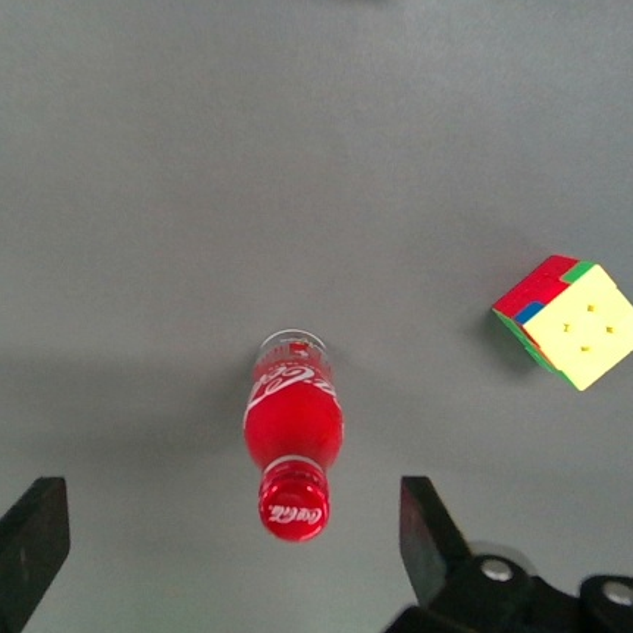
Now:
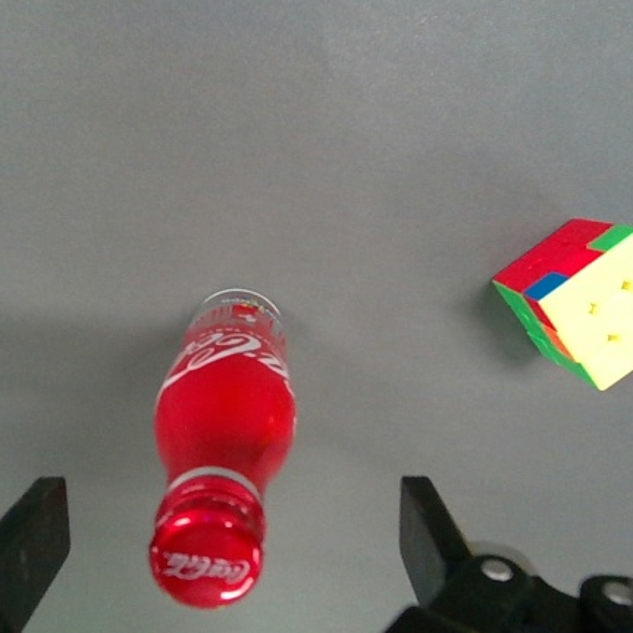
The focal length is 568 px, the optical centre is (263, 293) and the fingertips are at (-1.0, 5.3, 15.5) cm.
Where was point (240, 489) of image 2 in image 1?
[311, 468]
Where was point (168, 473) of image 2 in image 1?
[261, 464]
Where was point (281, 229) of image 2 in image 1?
[320, 281]
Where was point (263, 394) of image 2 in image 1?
[319, 408]
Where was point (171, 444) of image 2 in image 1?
[260, 445]
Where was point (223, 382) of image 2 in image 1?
[291, 402]
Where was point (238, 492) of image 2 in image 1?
[310, 469]
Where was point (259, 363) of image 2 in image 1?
[314, 387]
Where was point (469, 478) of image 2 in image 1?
[485, 467]
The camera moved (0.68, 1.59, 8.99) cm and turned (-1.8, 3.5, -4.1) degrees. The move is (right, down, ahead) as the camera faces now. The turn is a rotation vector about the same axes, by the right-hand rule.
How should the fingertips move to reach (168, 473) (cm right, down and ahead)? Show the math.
In image 1: (261, 464)
Lens distortion: small
Corrected for the turn = (261, 464) rotated by (1.8, -3.5, 4.1) degrees = (215, 443)
Disparity in x = 215 - 168 = 47 px
Pixels from centre = 215 - 263 = -48 px
Depth = (focal length · move right - pixels from centre · move ahead) / disparity = (568 · 0.68 - (-48) · 8.99) / 47 = (386.24 - (-431.52)) / 47 = 817.76 / 47 = 17.4 cm
Right of the camera = (x - centre x) · depth / focal length = (168 - 263) · 17.4 / 568 = -2.9 cm
Down from the camera = (y - centre y) · depth / focal length = (473 - 293) · 17.4 / 568 = 5.5 cm
From the fingertips = (right, down, depth) - fingertips = (-2.9, 5.5, 17.4) - (-1.0, 5.3, 15.5) = (-1.9, 0.2, 1.9) cm
Between the fingers? no
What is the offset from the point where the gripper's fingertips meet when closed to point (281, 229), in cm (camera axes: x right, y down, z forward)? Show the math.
In image 1: (320, 281)
Lens distortion: small
Corrected for the turn = (320, 281) rotated by (1.8, -3.5, 4.1) degrees = (287, 266)
Disparity in y = 266 - 229 = 37 px
Pixels from centre = 266 - 293 = -27 px
Depth = (focal length · move down - pixels from centre · move ahead) / disparity = (568 · 1.59 - (-27) · 8.99) / 37 = (903.12 - (-242.73)) / 37 = 1145.85 / 37 = 31.0 cm
Right of the camera = (x - centre x) · depth / focal length = (281 - 263) · 31.0 / 568 = 1.0 cm
Down from the camera = (y - centre y) · depth / focal length = (229 - 293) · 31.0 / 568 = -3.5 cm
From the fingertips = (right, down, depth) - fingertips = (1.0, -3.5, 31.0) - (-1.0, 5.3, 15.5) = (2.0, -8.8, 15.5) cm
Between the fingers? no
